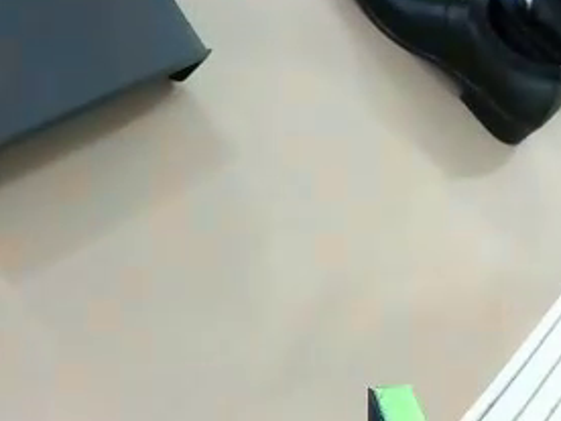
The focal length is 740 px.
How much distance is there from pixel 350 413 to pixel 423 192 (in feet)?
0.732

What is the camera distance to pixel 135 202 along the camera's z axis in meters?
0.530

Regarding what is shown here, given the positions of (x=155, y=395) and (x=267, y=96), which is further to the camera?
(x=267, y=96)

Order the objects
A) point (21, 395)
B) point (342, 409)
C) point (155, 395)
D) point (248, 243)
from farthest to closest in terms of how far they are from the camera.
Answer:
point (248, 243) > point (342, 409) > point (155, 395) > point (21, 395)

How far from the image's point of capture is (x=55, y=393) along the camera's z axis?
1.437 ft

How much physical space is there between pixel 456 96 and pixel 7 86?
0.455 meters

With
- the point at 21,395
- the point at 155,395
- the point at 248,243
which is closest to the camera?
the point at 21,395

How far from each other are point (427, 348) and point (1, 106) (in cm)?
36.2

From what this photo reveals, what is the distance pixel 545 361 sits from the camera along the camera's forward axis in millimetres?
783

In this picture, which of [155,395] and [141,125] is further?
[141,125]

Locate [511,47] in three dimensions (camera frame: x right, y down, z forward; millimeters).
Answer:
(232, -158, 700)

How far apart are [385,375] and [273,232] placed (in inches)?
5.39

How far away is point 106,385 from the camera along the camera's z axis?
1.490 ft

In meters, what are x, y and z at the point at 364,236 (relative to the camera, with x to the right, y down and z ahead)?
(0.069, 0.021, 0.596)

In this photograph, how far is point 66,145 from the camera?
1.748 ft

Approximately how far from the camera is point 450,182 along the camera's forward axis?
667 millimetres

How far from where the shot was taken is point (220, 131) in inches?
23.44

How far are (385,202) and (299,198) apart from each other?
8.0 cm

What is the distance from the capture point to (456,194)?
66.2 cm

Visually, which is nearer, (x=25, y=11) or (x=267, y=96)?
(x=25, y=11)

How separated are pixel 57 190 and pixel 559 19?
57.4 cm

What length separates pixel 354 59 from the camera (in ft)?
2.306

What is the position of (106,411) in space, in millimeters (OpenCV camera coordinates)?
(-107, 128, 445)
